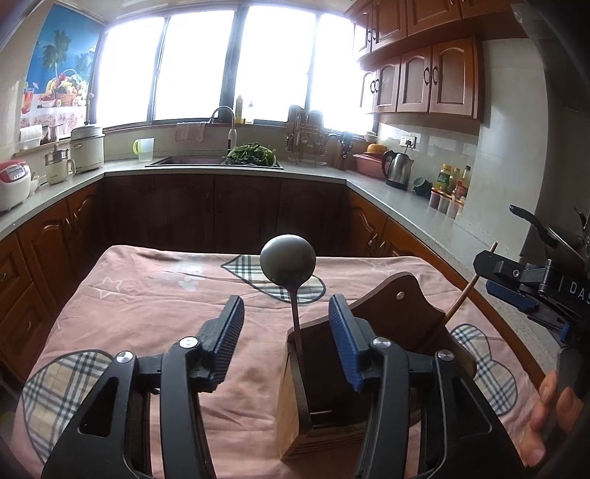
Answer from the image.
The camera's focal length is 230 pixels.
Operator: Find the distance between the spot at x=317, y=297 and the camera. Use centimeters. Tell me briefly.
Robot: Approximately 38 centimeters.
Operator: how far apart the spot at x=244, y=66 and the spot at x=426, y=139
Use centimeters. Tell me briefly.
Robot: Just about 149 centimeters.
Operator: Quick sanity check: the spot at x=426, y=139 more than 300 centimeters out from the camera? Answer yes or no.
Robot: No.
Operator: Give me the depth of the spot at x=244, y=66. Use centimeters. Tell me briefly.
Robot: Roughly 143 centimeters.
